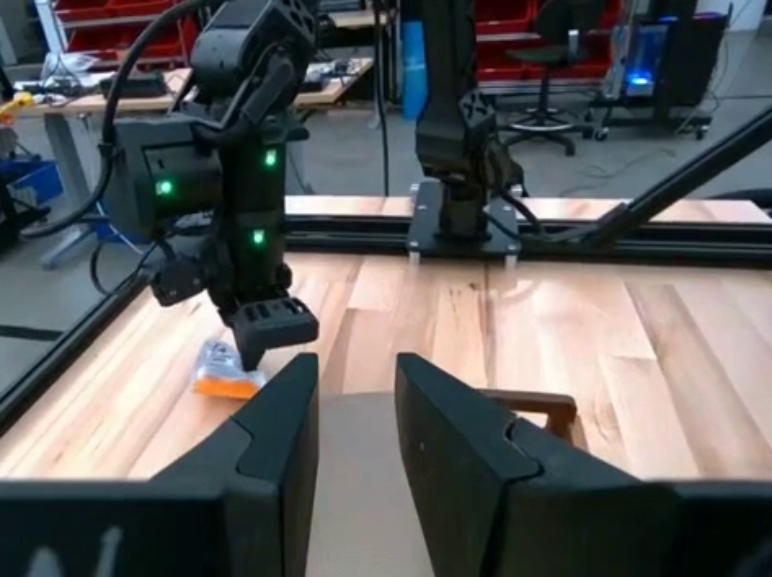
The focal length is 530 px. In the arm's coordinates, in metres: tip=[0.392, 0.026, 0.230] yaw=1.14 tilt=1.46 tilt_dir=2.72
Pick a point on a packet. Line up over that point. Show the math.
Packet: pixel (221, 378)
Going straight down, the gripper lands: below the image
Offset right in the image ≈ -0.102 m
Offset up in the image ≈ 0.282 m
Image right, in the arm's axes = (cos(yaw), sin(yaw)) = (cos(1.14), sin(1.14)) = (0.418, 0.909)
Image up, in the arm's axes = (-sin(yaw), cos(yaw)) = (-0.909, 0.418)
Move = offset right × image right + offset up × image up = -0.102 × (0.418, 0.909) + 0.282 × (-0.909, 0.418) = (-0.299, 0.025) m
New position = tip + move = (0.392, 0.026) + (-0.299, 0.025) = (0.093, 0.051) m
Length of the move = √((-0.299)² + 0.025²) = 0.300 m
Lined up to begin with (within 0.02 m)? 0.300 ≥ 0.02, so no
